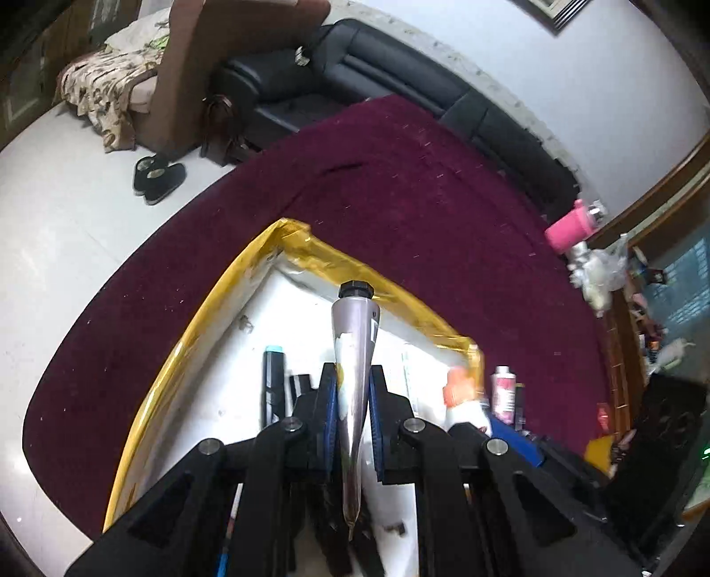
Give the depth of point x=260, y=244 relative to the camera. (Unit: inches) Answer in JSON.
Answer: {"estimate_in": 5.4}
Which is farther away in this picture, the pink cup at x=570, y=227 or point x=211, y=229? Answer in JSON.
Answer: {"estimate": "pink cup at x=570, y=227"}
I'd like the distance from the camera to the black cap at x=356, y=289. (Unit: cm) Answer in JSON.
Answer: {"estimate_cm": 11.6}
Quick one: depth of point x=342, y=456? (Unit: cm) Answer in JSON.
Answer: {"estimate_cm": 9.4}
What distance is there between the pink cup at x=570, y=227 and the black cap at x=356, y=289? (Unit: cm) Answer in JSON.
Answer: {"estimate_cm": 66.8}
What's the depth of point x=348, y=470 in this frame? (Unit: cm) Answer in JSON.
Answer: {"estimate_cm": 9.0}
